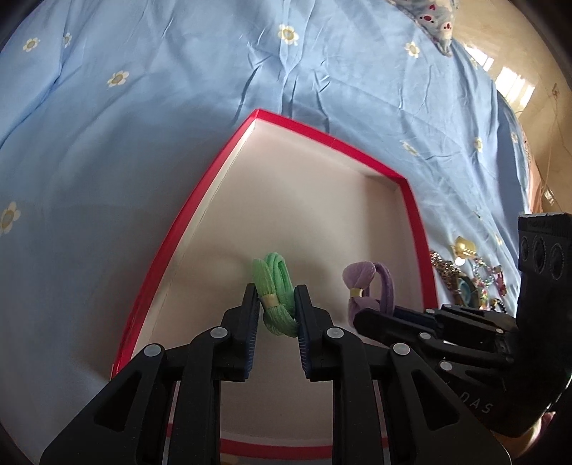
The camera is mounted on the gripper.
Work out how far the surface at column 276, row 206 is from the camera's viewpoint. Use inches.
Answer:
7
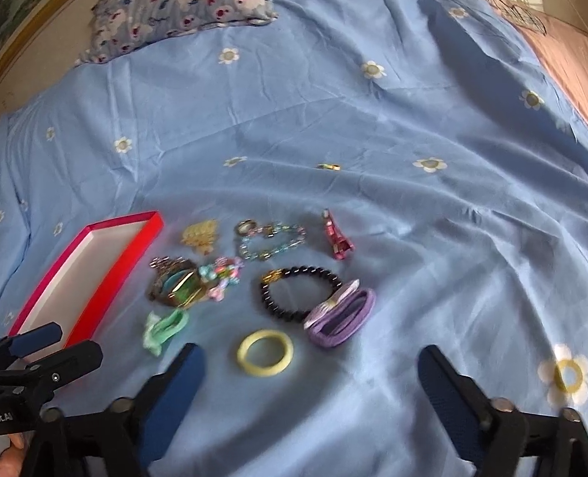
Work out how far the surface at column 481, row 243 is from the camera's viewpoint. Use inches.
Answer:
8
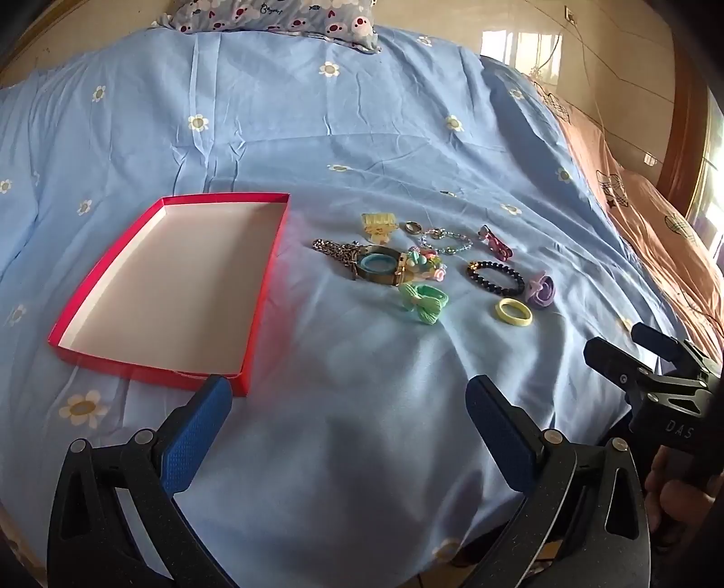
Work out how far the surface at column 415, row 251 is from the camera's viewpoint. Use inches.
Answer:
11
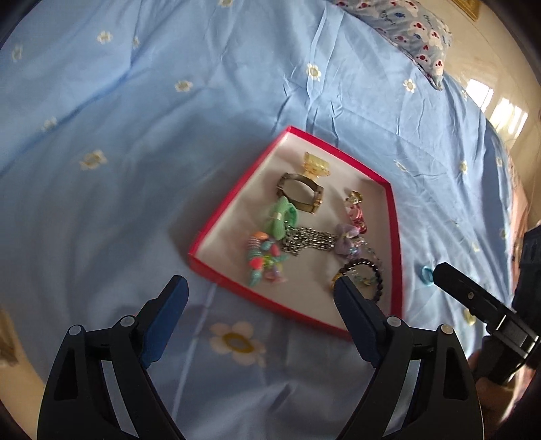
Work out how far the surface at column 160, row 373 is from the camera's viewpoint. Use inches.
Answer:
4
